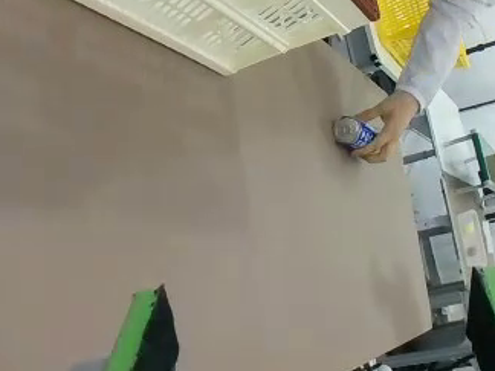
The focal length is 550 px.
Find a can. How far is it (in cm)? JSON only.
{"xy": [352, 133], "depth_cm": 96.3}
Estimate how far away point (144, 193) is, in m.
0.496
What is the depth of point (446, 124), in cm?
311.7
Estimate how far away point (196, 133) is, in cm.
59.8
